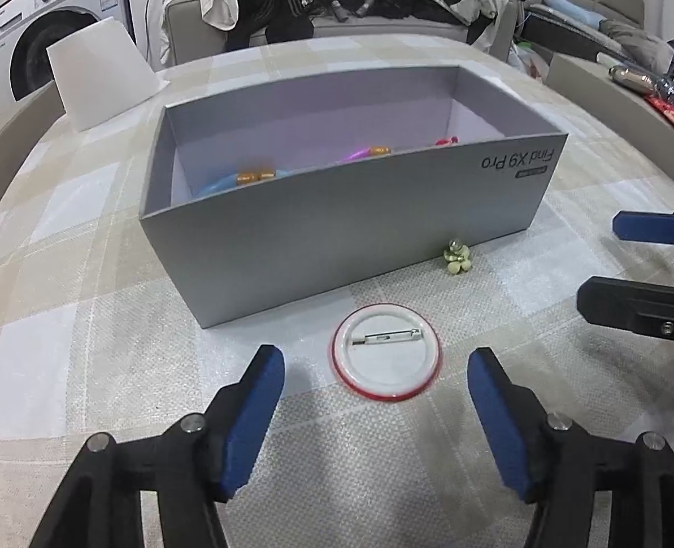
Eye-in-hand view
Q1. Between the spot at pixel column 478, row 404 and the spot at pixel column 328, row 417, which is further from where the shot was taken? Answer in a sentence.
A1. I'd go with the spot at pixel column 328, row 417.

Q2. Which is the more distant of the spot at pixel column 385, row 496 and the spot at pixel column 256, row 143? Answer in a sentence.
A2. The spot at pixel column 256, row 143 is deeper.

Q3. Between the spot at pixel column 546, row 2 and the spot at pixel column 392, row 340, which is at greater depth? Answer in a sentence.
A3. The spot at pixel column 546, row 2 is further away.

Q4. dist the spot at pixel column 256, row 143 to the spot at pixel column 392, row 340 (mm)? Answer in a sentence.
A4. They're about 131 mm apart.

